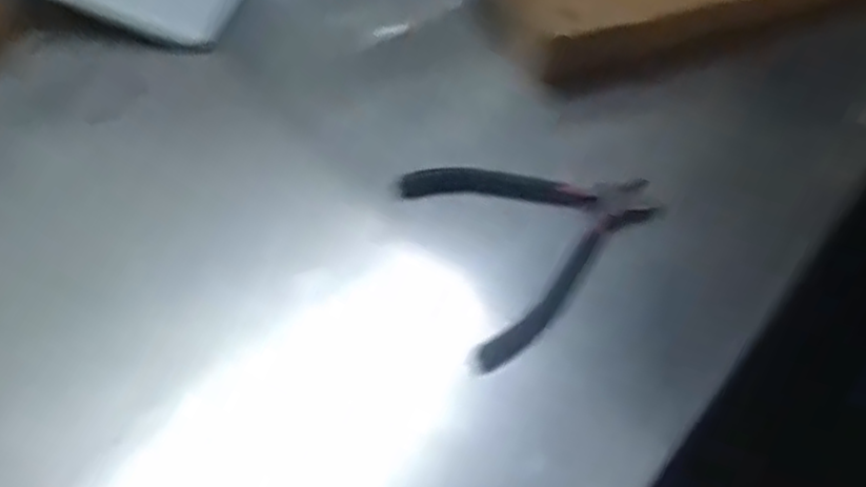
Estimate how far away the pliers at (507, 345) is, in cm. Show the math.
Opposite edges: (404, 201), (656, 202)
Actual size across the line of sight ≈ 14.6 cm
Size in the image = sqrt((656 - 404)^2 + (202 - 201)^2) = 252 px
Focal length ≈ 800 px
Depth = focal length * actual size / size in the image = 800 * 14.6 / 252 = 46.3 cm
